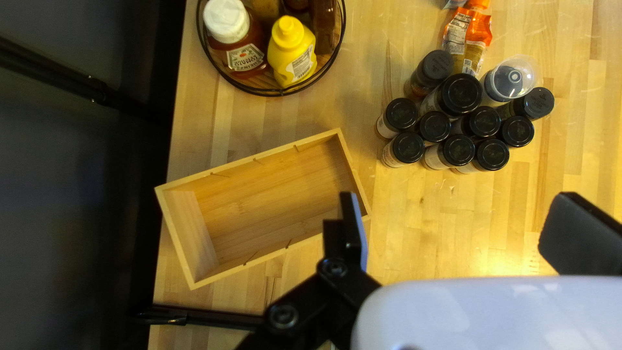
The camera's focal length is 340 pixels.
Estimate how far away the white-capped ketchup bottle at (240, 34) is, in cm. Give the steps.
Real size ≈ 7.2 cm
Endpoints: (210, 46), (261, 27)
Size in the image = √((261 - 210)² + (46 - 27)²) = 54 px
Distance from the camera = focal length × real size / size in the image = 340 × 7.2 / 54 = 45.3 cm
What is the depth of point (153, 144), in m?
0.804
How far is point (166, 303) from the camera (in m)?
0.579
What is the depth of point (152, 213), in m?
0.812
